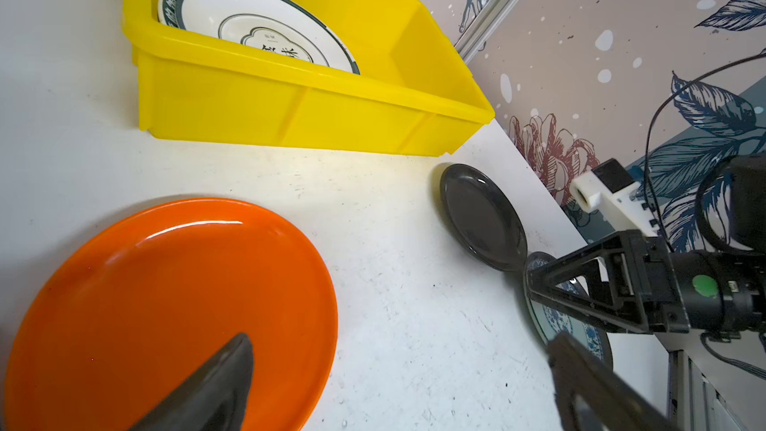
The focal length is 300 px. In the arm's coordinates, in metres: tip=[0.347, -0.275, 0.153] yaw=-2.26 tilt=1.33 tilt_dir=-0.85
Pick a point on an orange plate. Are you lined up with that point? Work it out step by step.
Orange plate: at (202, 270)
Spot straight below the gripper: (272, 420)
Gap right in the image: about -0.065 m
Gap up in the image: about 0.066 m
Image right, in the arm's axes = (cos(yaw), sin(yaw)) = (cos(-2.26), sin(-2.26)) = (-0.636, -0.772)
Image up, in the arm's axes = (-sin(yaw), cos(yaw)) = (0.772, -0.636)
Move = gap right * image right + gap up * image up = -0.065 * (-0.636, -0.772) + 0.066 * (0.772, -0.636) = (0.092, 0.008) m
Target = tip + move = (0.347, -0.275) + (0.092, 0.008) = (0.439, -0.267) m
Distance to move = sqrt(0.092^2 + 0.008^2) = 0.092 m
Lined up (within 0.02 m)? 0.092 >= 0.02, so no
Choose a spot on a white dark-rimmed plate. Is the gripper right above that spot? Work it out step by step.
White dark-rimmed plate: at (226, 8)
Spot straight below the gripper: (272, 420)
Gap right in the image: about -0.153 m
Gap up in the image: about 0.309 m
Image right, in the arm's axes = (cos(yaw), sin(yaw)) = (cos(-2.26), sin(-2.26)) = (-0.636, -0.772)
Image up, in the arm's axes = (-sin(yaw), cos(yaw)) = (0.772, -0.636)
Move = gap right * image right + gap up * image up = -0.153 * (-0.636, -0.772) + 0.309 * (0.772, -0.636) = (0.336, -0.078) m
Target = tip + move = (0.347, -0.275) + (0.336, -0.078) = (0.683, -0.353) m
Distance to move = sqrt(0.336^2 + (-0.078)^2) = 0.345 m
Lined up (within 0.02 m)? 0.345 >= 0.02, so no
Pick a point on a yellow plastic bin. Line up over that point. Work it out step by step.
Yellow plastic bin: at (220, 91)
Spot straight below the gripper: (272, 420)
Gap right in the image: about -0.102 m
Gap up in the image: about 0.155 m
Image right, in the arm's axes = (cos(yaw), sin(yaw)) = (cos(-2.26), sin(-2.26)) = (-0.636, -0.772)
Image up, in the arm's axes = (-sin(yaw), cos(yaw)) = (0.772, -0.636)
Move = gap right * image right + gap up * image up = -0.102 * (-0.636, -0.772) + 0.155 * (0.772, -0.636) = (0.185, -0.020) m
Target = tip + move = (0.347, -0.275) + (0.185, -0.020) = (0.532, -0.295) m
Distance to move = sqrt(0.185^2 + (-0.020)^2) = 0.186 m
Lined up already (within 0.02 m)? 0.186 >= 0.02, so no
